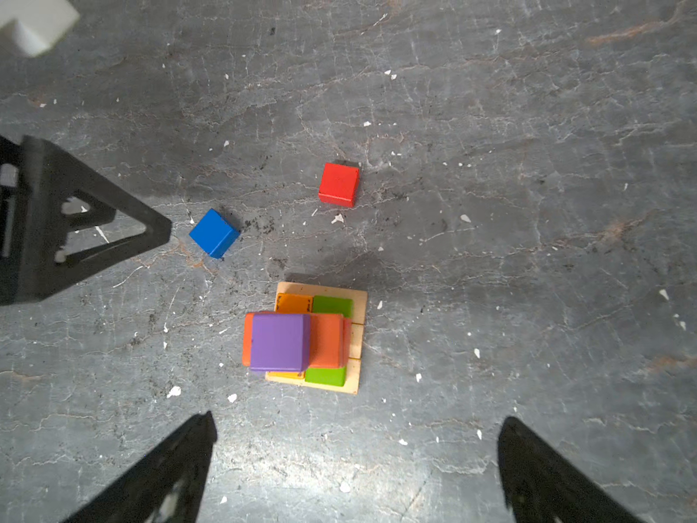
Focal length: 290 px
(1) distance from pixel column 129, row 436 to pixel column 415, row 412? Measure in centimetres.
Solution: 24.1 cm
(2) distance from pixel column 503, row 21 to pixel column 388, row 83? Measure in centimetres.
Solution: 12.4 cm
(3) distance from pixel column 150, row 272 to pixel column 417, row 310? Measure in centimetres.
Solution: 24.3 cm
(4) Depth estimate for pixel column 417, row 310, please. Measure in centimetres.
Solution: 24.3 cm
